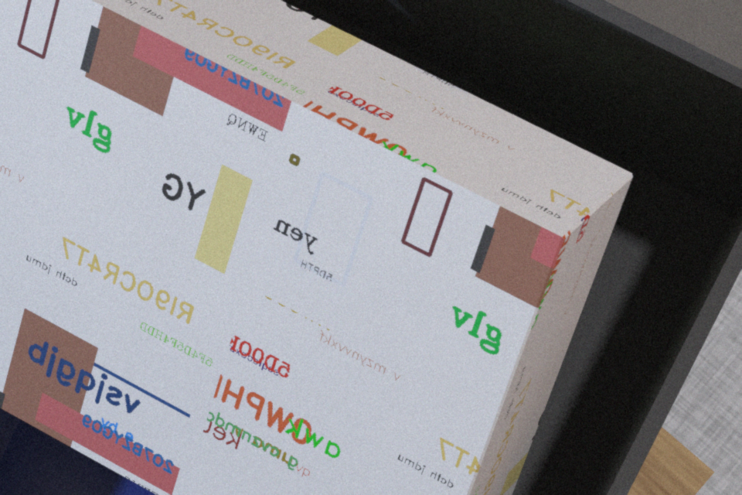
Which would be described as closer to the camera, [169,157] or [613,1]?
[169,157]

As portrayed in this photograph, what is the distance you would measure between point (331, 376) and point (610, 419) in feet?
0.752

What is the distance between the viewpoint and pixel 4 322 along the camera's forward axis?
99.9cm

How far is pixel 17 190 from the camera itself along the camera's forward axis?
3.199ft

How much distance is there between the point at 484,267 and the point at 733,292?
279mm

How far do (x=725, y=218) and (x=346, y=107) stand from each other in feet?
0.945

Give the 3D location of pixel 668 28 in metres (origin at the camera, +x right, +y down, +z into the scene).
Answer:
(0.196, -0.144, 1.841)

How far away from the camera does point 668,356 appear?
42.41 inches

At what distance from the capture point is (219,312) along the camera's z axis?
0.955 m

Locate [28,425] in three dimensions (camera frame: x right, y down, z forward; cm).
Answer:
(-13.4, 6.9, 109.2)

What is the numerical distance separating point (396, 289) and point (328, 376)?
0.146ft

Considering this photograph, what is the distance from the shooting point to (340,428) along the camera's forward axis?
95.0 cm

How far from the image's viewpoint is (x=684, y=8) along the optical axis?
6.049ft

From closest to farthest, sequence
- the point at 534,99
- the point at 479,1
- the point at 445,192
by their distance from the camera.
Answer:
the point at 445,192 → the point at 479,1 → the point at 534,99

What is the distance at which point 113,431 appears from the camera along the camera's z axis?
0.994 metres

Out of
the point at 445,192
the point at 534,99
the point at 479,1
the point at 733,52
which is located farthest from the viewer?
the point at 733,52

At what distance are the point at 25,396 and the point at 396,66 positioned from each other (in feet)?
0.602

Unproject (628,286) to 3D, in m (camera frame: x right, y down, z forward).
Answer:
(0.106, 0.016, 1.153)

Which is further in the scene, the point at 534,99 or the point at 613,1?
the point at 613,1

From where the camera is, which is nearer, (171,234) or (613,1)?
(171,234)

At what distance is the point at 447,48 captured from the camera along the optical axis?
3.737ft

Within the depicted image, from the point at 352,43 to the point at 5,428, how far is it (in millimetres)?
236

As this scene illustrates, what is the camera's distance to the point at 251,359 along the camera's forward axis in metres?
0.956
